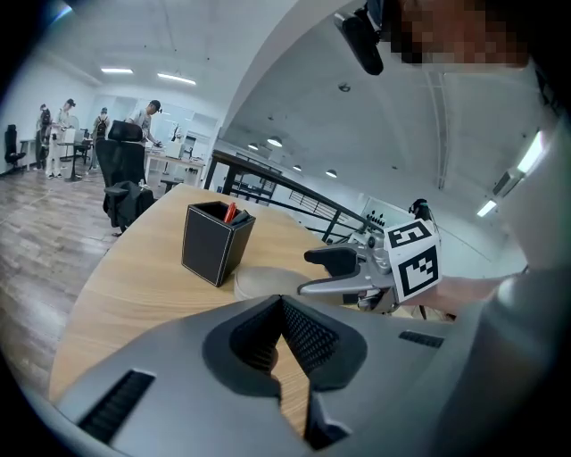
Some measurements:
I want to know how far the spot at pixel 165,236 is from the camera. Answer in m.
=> About 0.261 m.
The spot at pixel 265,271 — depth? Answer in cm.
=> It's roughly 22.4 cm from the lens.
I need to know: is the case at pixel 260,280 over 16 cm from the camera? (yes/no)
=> yes
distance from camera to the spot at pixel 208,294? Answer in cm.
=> Roughly 19.5 cm.
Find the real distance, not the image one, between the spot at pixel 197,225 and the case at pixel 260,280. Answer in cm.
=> 13.0 cm or so.
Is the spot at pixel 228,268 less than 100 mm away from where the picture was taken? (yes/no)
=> no
